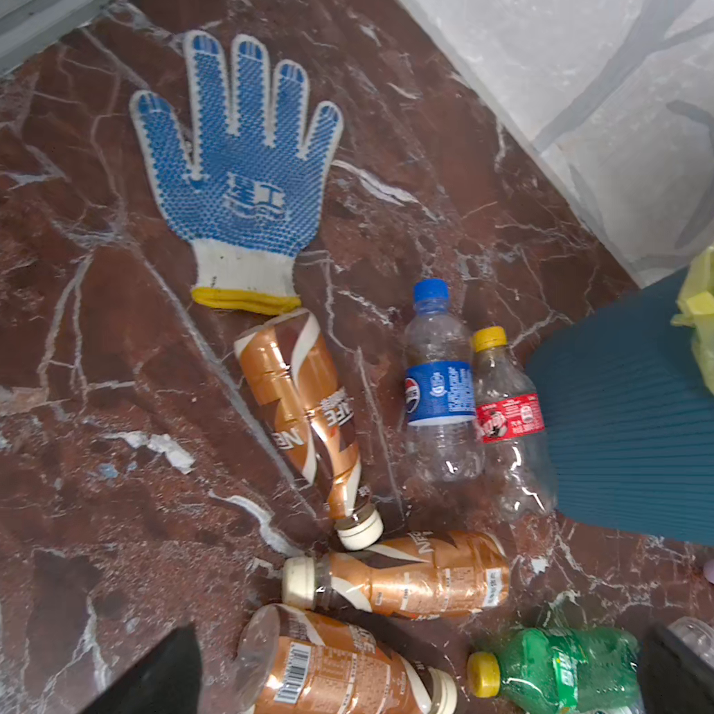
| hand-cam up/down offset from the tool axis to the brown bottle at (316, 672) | 17.8 cm down |
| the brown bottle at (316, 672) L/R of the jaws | left |
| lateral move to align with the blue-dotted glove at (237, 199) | 13.3 cm left |
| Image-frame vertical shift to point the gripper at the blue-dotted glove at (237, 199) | up |
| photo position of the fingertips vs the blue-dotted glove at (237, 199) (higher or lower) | lower |
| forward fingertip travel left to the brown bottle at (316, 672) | 11.7 cm |
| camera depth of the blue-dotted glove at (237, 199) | 35.9 cm |
